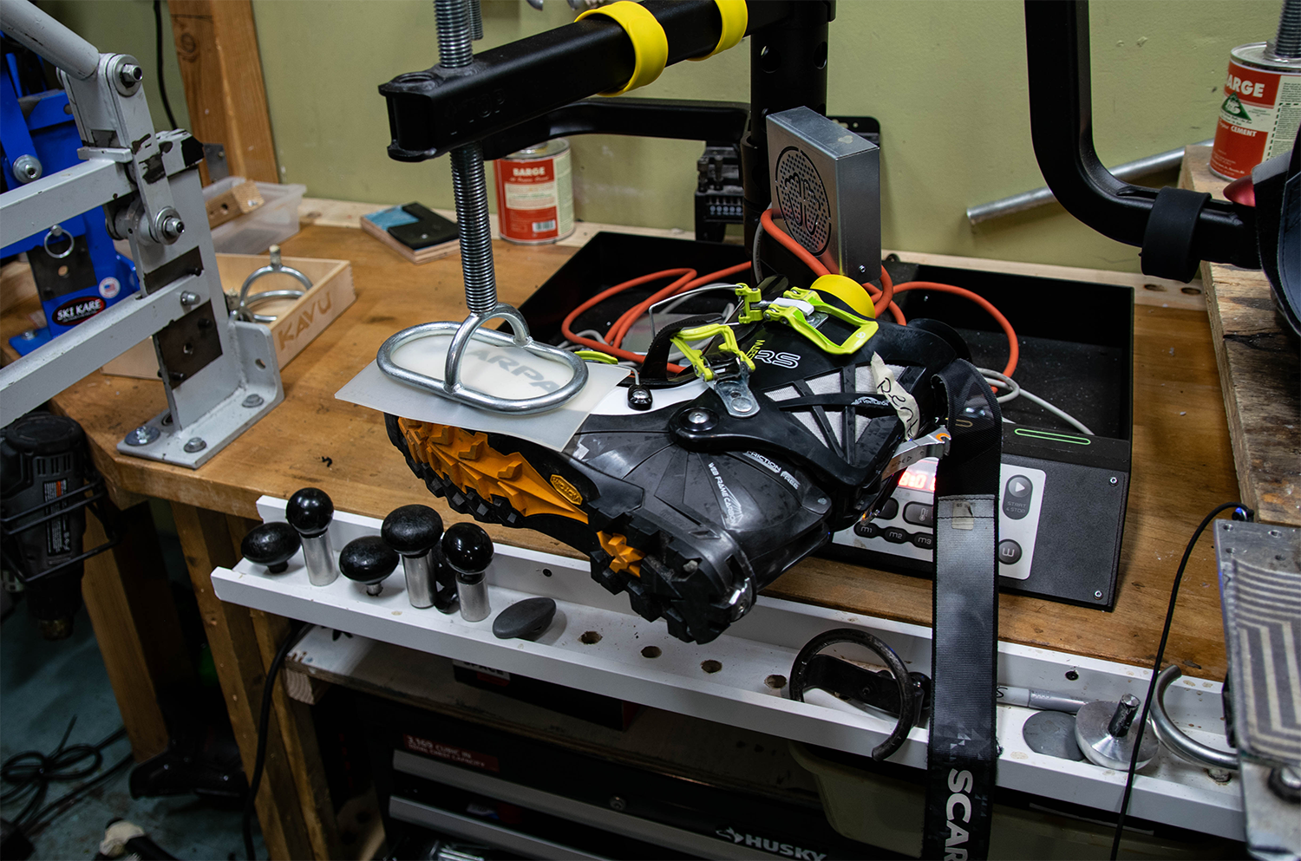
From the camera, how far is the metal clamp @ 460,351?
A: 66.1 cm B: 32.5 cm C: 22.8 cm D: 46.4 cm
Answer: A
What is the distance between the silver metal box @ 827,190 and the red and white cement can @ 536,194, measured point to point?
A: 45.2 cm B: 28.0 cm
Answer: A
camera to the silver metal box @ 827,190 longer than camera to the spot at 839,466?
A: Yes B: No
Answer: A
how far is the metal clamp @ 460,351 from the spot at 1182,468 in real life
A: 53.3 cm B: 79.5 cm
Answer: A
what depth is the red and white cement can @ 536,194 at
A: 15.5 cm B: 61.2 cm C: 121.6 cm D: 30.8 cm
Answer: C
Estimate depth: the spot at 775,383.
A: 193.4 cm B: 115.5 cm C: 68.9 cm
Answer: C
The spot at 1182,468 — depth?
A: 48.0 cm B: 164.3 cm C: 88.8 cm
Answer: C
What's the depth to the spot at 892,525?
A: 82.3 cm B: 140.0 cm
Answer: A
